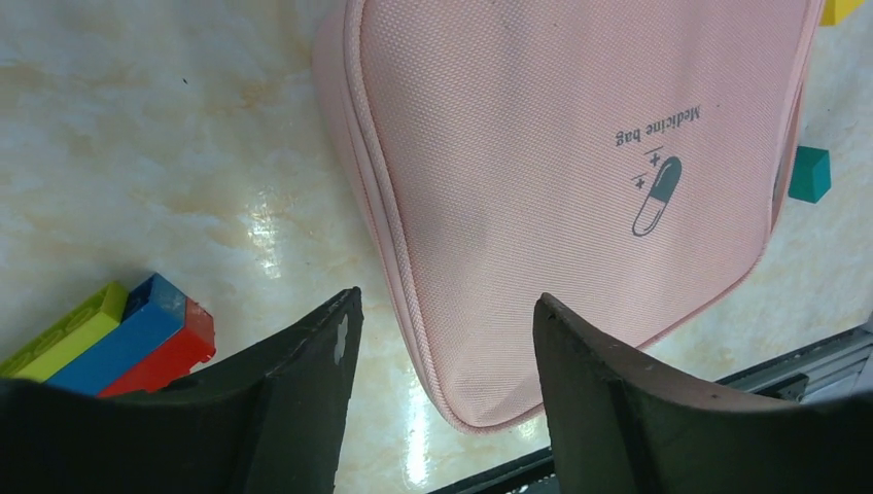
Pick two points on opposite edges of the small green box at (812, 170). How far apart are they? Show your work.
Physical span ≈ 5.2 cm
Endpoints: (807, 200), (817, 148)
Span in the image = √((817 − 807)² + (200 − 148)²) = 53 px
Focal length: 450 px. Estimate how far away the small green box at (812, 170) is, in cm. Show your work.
Depth = focal length × physical span / span in the image = 450 × 5.2 / 53 = 44.2 cm
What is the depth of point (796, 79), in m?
0.236
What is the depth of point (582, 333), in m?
0.105
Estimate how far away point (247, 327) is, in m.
0.253
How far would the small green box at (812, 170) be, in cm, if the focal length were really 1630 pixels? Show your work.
Depth = focal length × physical span / span in the image = 1630 × 5.2 / 53 = 159.9 cm
